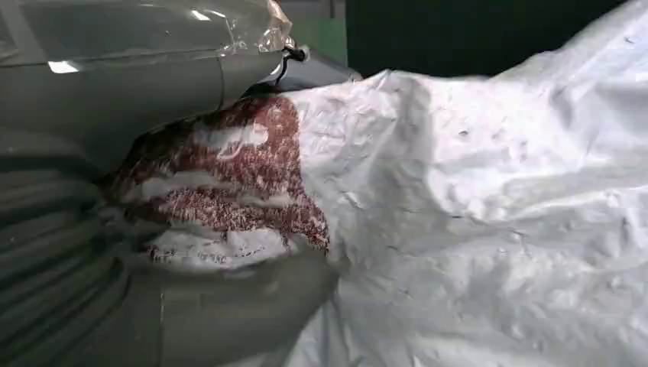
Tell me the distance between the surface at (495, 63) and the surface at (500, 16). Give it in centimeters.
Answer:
2.5cm
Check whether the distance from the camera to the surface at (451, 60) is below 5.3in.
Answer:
nope
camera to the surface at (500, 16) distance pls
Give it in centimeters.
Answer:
17.2cm
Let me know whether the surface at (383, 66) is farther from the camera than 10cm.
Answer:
yep
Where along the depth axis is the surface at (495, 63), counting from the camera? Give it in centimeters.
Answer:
18.7cm
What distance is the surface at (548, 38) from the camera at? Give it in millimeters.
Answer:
168mm
